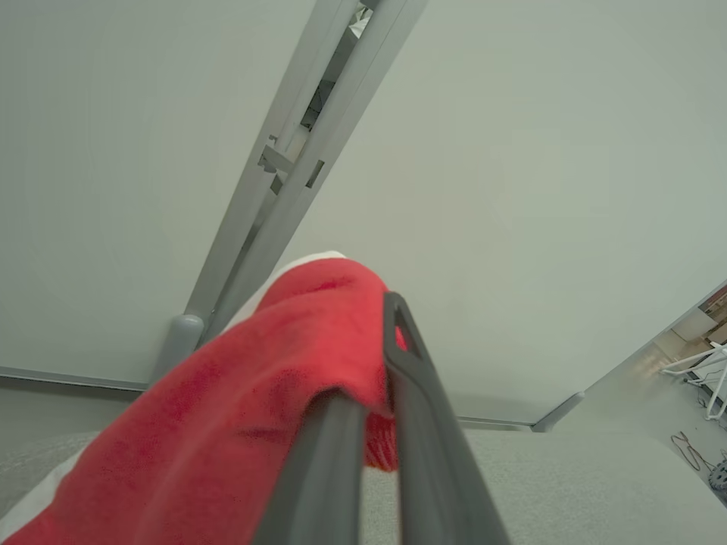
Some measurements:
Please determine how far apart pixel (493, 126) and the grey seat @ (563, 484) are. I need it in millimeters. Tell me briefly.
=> Somewhere around 445 mm.
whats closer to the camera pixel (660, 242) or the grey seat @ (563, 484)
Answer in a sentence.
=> The grey seat @ (563, 484) is nearer the lens.
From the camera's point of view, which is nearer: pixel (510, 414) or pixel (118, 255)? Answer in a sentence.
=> The nearer one is pixel (118, 255).
